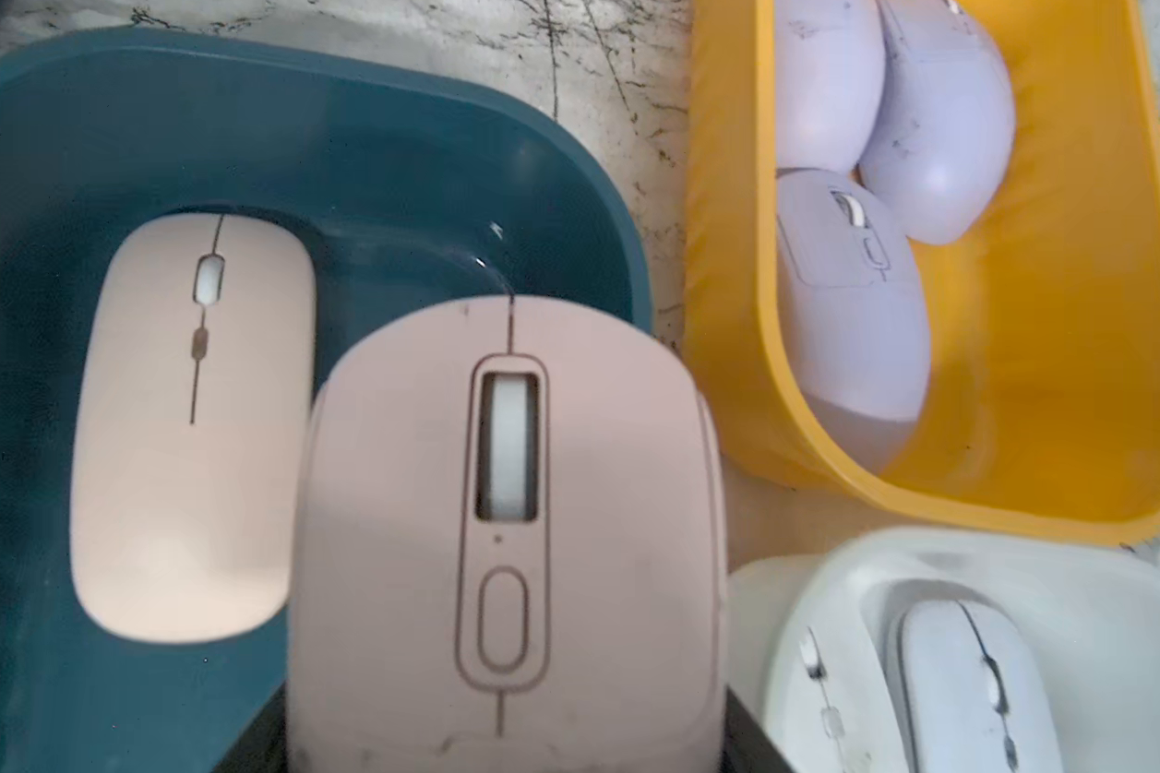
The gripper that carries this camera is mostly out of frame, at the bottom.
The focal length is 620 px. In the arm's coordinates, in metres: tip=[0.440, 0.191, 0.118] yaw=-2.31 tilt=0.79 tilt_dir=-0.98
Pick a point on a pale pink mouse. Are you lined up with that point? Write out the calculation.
Pale pink mouse: pixel (505, 596)
Spot straight below the gripper: (516, 723)
Gap right in the picture ≈ -0.009 m
Gap up in the picture ≈ 0.019 m
Picture right, in the arm's axes = (cos(yaw), sin(yaw)) = (cos(-2.31), sin(-2.31)) = (-0.674, -0.739)
Picture up, in the arm's axes = (-sin(yaw), cos(yaw)) = (0.739, -0.674)
Move = gap right × picture right + gap up × picture up = -0.009 × (-0.674, -0.739) + 0.019 × (0.739, -0.674) = (0.020, -0.006) m
Goal = tip + move = (0.440, 0.191) + (0.020, -0.006) = (0.460, 0.185) m
Distance to move = √(0.020² + (-0.006)²) = 0.021 m
Lined up (within 0.02 m)? 0.021 ≥ 0.02, so no
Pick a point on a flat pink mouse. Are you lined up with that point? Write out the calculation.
Flat pink mouse: pixel (192, 441)
Spot straight below the gripper: (516, 723)
Gap right in the picture ≈ -0.068 m
Gap up in the picture ≈ 0.049 m
Picture right, in the arm's axes = (cos(yaw), sin(yaw)) = (cos(-2.31), sin(-2.31)) = (-0.674, -0.739)
Picture up, in the arm's axes = (-sin(yaw), cos(yaw)) = (0.739, -0.674)
Move = gap right × picture right + gap up × picture up = -0.068 × (-0.674, -0.739) + 0.049 × (0.739, -0.674) = (0.082, 0.017) m
Goal = tip + move = (0.440, 0.191) + (0.082, 0.017) = (0.522, 0.208) m
Distance to move = √(0.082² + 0.017²) = 0.084 m
Lined up (within 0.02 m)? 0.084 ≥ 0.02, so no
